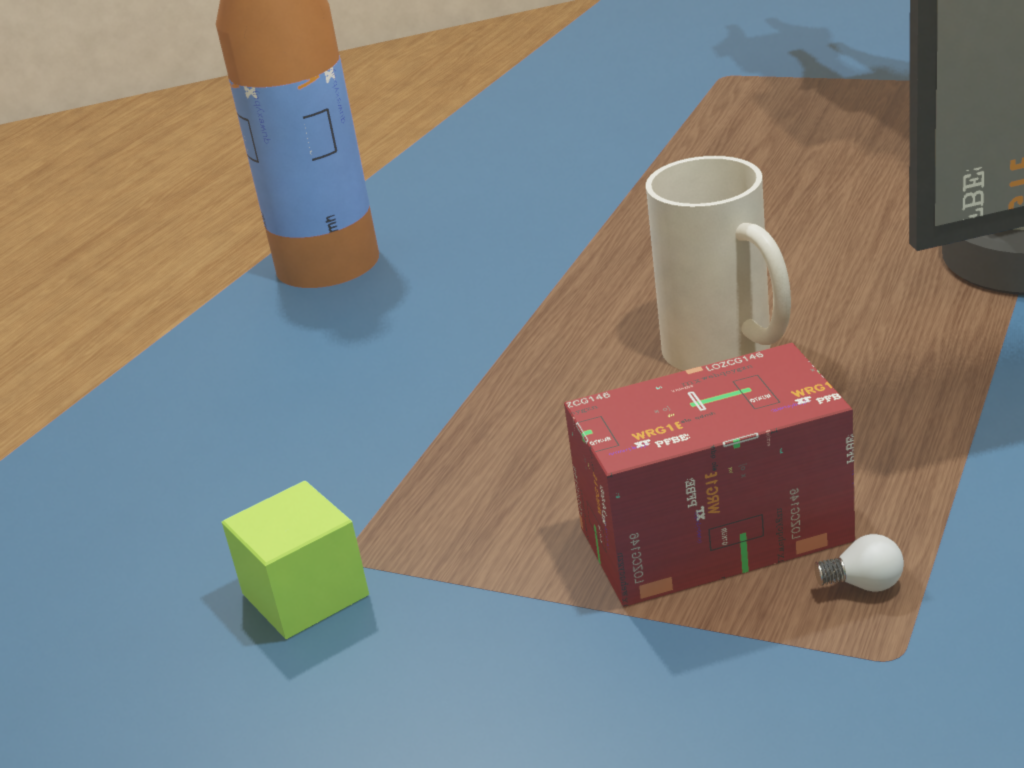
Identify whichever of the mug located at (714, 262) and the bulb located at (864, 564) lies farther from the camera.
[1] the mug
[2] the bulb

[1]

Identify whichever of the surface at (342, 171) and the box located at (712, 472) lies farther from the camera.
[1] the surface at (342, 171)
[2] the box located at (712, 472)

[1]

Identify whichever of the cube located at (296, 558) and the surface at (639, 255) lies farther from the camera.
[1] the cube located at (296, 558)
[2] the surface at (639, 255)

[2]

